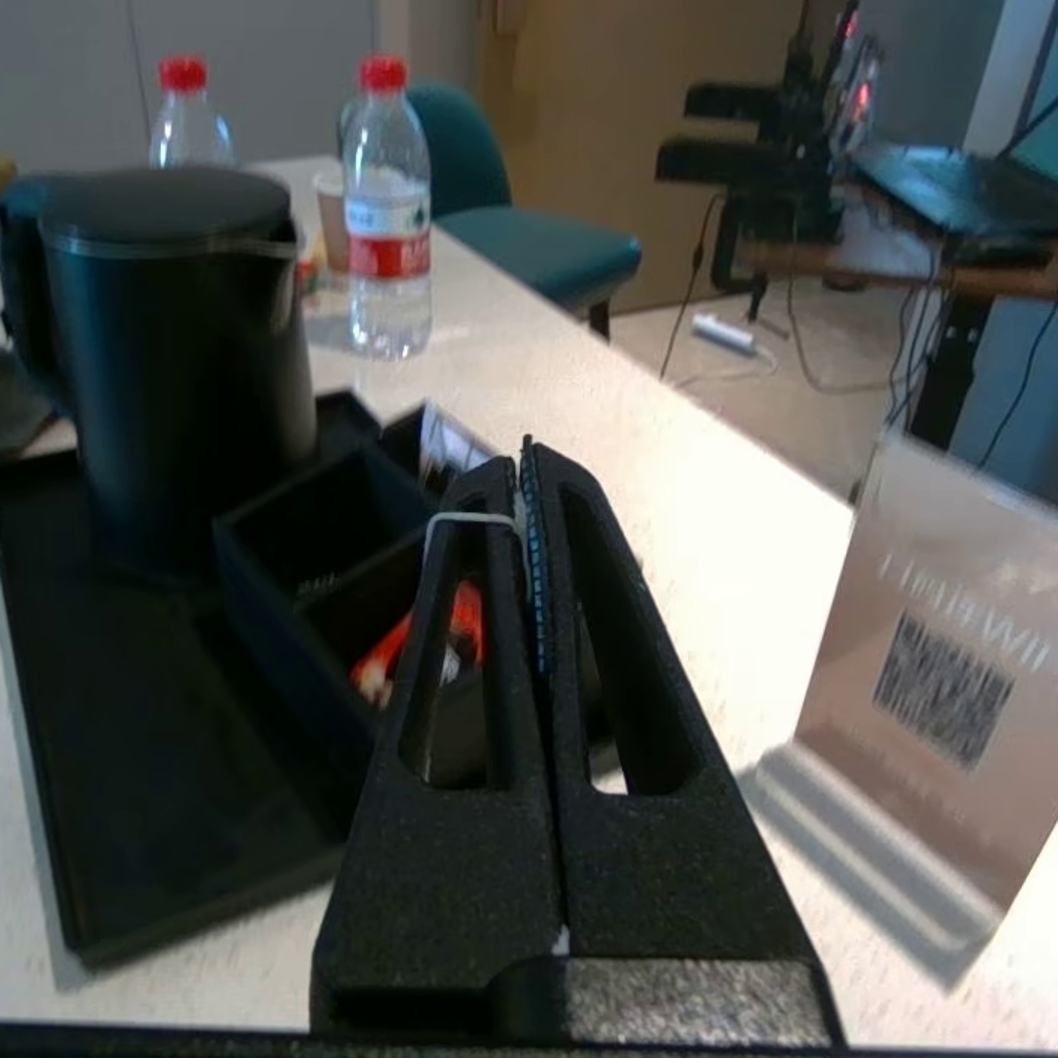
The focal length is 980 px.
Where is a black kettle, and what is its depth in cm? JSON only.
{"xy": [146, 253], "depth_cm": 43.3}
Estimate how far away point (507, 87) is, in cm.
255.6
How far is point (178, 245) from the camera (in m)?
0.434
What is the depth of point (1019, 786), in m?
0.326
